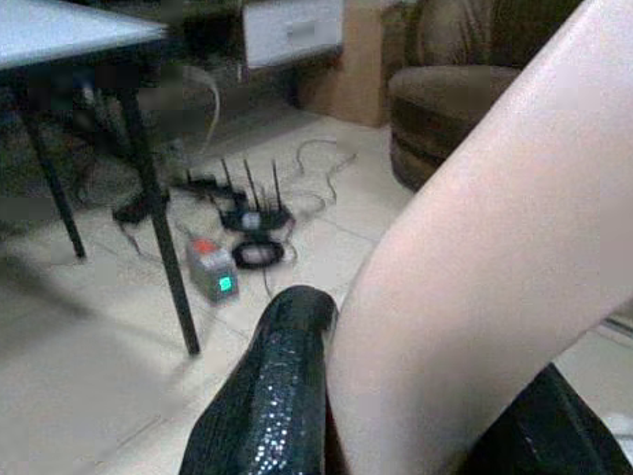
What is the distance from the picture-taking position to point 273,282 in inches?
51.05

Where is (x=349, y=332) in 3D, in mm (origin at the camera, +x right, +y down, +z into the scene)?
(4, 11, 67)

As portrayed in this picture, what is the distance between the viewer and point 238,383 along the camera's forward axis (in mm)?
63

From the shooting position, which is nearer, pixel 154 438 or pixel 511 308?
pixel 511 308

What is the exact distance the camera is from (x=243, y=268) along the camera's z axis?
135.0 cm

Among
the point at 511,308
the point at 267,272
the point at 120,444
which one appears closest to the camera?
the point at 511,308

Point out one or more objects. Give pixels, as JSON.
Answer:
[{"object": "dustpan handle", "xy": [558, 207]}]

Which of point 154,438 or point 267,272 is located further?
point 267,272

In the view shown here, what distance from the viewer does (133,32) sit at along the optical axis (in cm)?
82.0

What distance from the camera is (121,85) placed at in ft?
2.80

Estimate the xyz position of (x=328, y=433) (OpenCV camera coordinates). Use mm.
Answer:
(1, 24, 67)

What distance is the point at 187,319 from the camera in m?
1.06

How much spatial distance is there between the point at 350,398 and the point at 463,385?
0.01 meters

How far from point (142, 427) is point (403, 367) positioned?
1.00 metres

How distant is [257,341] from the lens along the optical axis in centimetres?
6.9

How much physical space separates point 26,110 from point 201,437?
134.8 centimetres

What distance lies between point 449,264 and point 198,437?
0.108 feet

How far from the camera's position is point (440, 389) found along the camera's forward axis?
0.06 metres
